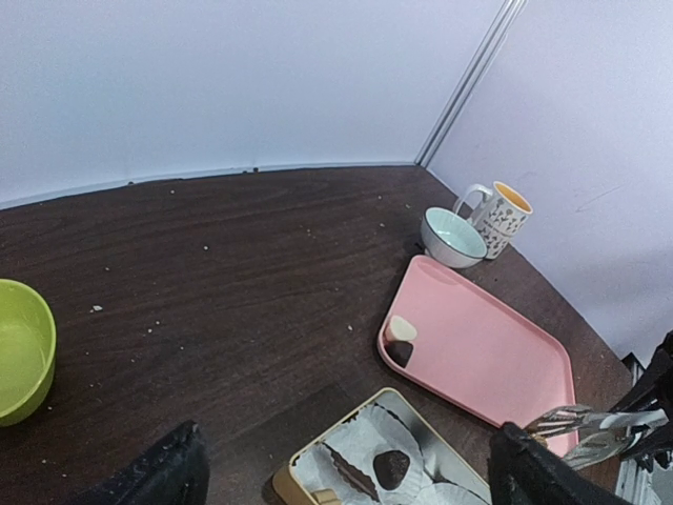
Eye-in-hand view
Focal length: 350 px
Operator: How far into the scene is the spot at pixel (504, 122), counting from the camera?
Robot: Depth: 72.4cm.
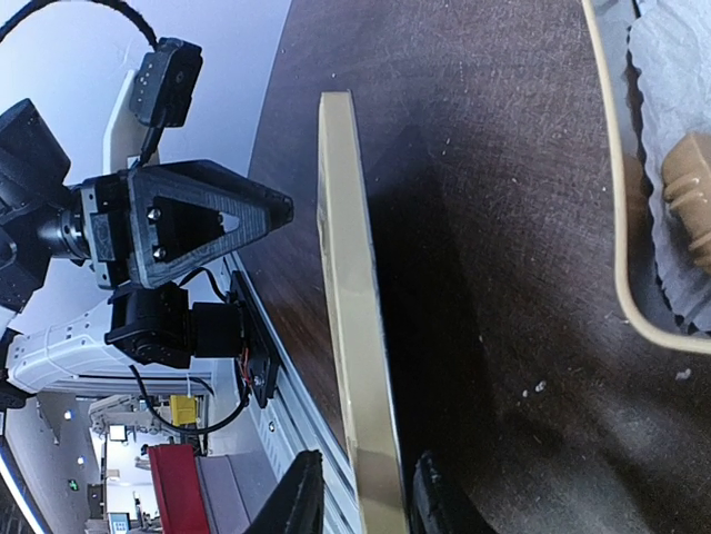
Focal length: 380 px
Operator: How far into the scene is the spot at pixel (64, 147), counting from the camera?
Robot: Depth: 41.7cm.
